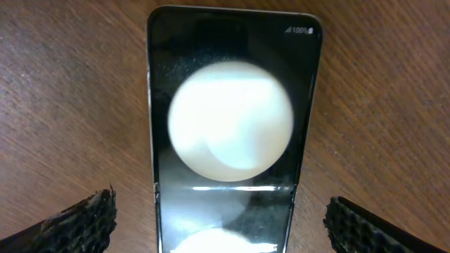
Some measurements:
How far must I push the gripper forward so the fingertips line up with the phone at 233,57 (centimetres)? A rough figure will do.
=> About 3 cm
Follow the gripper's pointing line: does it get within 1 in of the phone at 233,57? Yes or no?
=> No
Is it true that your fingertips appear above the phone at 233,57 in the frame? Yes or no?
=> No
